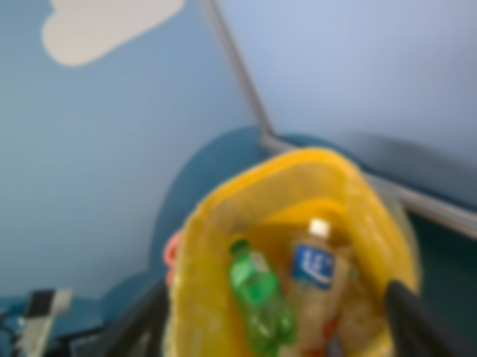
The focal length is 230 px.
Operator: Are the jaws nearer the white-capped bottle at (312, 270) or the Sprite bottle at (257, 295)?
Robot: The Sprite bottle.
